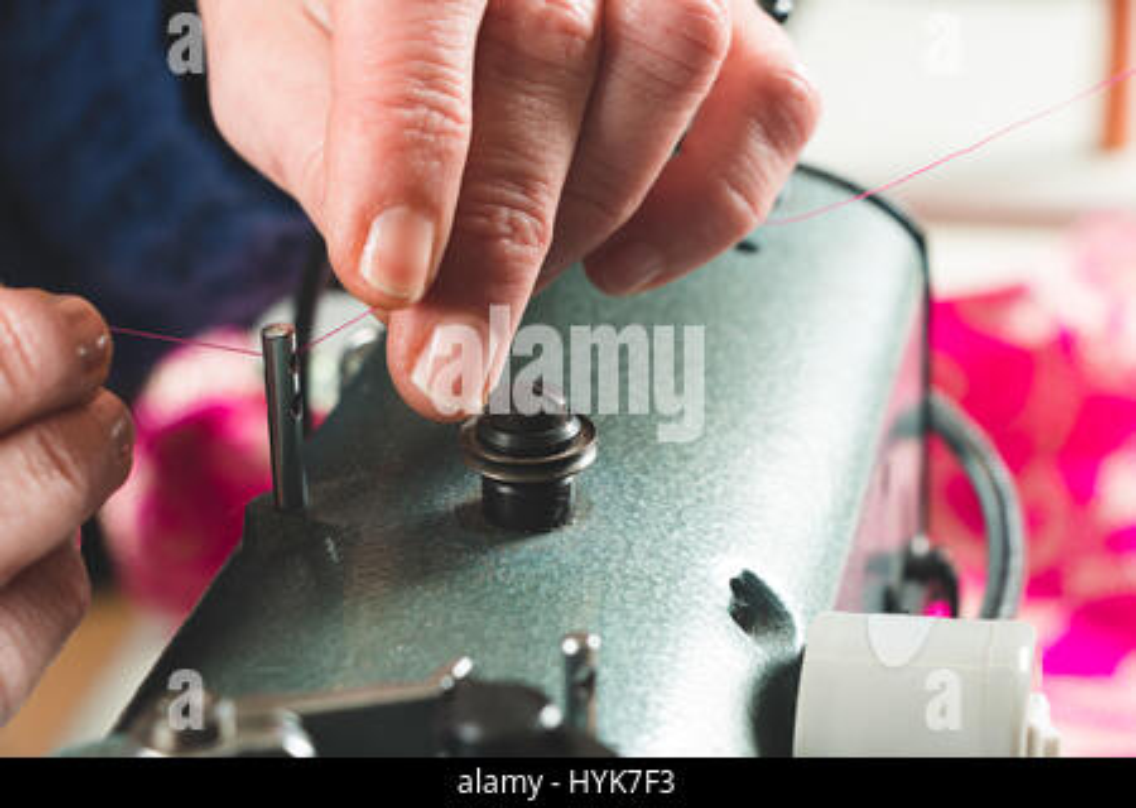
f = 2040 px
### width of the metal pin at <284, 417>? Give it in inches.
I'd estimate 0.2 in.

### What width must the gripper clear to close on the black knob at <531, 460>? Give it in inches.
Best guess: 0.9 in.

### In the real world, how long is the metal pin at <284, 417>? Give it in inches.
1.2 in or so.

### Please estimate how far the black knob at <531, 460> lies from the metal pin at <284, 417>. Give it in inches.
It's about 1.7 in.

